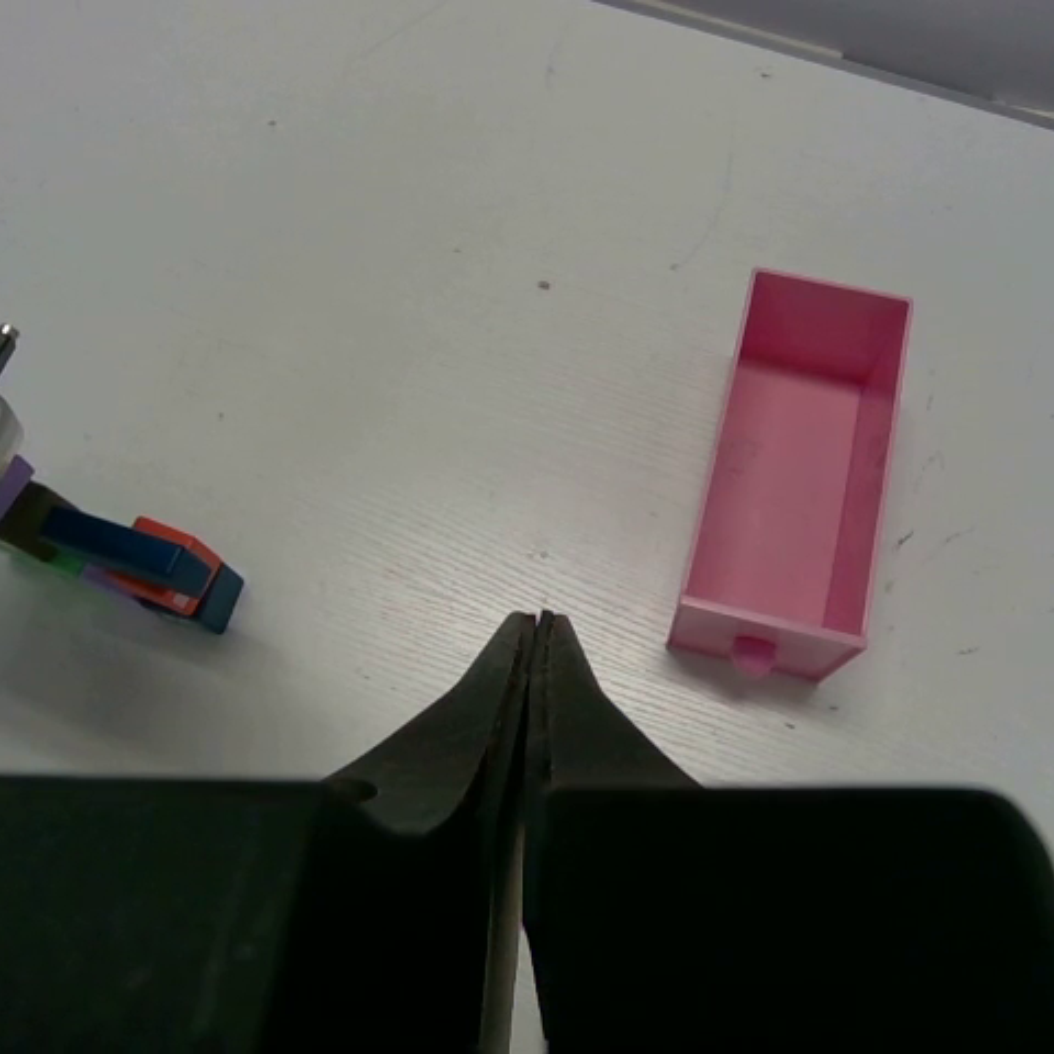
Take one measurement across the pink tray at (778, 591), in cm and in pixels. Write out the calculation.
Actual size ≈ 17.9 cm
Edges: (761, 672), (840, 287)
Apparent size = sqrt((840 - 761)^2 + (672 - 287)^2) = 393 px
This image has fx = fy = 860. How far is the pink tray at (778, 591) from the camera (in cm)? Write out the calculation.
Depth = focal length * actual size / apparent size = 860 * 17.9 / 393 = 39.2 cm
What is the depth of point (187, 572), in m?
0.34
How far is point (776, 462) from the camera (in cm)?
43.5
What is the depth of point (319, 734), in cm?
39.4
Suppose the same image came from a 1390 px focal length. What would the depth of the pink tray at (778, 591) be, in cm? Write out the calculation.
Depth = focal length * actual size / apparent size = 1390 * 17.9 / 393 = 63.3 cm
